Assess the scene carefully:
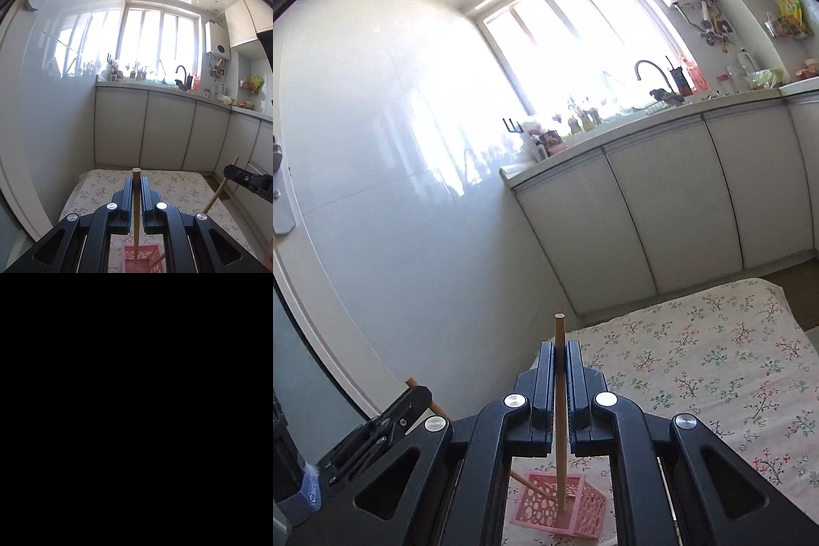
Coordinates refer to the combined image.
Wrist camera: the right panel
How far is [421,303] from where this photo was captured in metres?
0.545

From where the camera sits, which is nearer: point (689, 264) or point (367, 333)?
point (367, 333)

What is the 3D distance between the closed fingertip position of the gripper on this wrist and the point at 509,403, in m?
0.053

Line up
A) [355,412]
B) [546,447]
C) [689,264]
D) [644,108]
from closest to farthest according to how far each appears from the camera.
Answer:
[546,447], [355,412], [689,264], [644,108]

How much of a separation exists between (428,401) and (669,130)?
97.5 centimetres

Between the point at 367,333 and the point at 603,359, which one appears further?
the point at 603,359

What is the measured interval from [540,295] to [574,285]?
20.6 cm

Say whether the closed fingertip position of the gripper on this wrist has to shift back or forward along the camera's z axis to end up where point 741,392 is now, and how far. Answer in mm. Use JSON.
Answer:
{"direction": "forward", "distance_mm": 150}

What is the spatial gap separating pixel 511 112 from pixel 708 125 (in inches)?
40.93

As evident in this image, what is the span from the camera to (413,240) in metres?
0.571

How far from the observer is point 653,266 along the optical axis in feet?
3.220

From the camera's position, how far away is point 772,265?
801 mm

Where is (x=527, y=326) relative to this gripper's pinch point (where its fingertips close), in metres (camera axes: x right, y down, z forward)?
(-0.072, 0.140, 0.744)

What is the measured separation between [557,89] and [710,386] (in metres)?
1.712

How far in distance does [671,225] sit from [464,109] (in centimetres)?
95.9

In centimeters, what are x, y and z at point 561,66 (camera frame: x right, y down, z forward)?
(8.0, -132.9, 126.2)

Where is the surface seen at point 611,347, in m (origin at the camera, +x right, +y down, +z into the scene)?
(0.142, 0.165, 0.538)

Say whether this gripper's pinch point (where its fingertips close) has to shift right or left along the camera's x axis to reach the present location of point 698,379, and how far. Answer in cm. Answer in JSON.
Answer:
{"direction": "right", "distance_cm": 24.8}

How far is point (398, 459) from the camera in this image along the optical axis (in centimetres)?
5.0

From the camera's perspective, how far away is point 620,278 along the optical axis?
1055mm

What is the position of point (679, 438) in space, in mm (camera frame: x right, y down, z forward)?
(38, 48, 56)

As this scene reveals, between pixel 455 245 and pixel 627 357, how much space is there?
52.8cm

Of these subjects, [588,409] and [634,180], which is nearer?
[588,409]

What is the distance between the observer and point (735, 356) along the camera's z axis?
1.122 ft

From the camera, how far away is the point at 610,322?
615 millimetres

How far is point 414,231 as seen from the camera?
0.575 metres

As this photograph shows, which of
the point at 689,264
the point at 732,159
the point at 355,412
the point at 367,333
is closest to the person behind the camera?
the point at 355,412
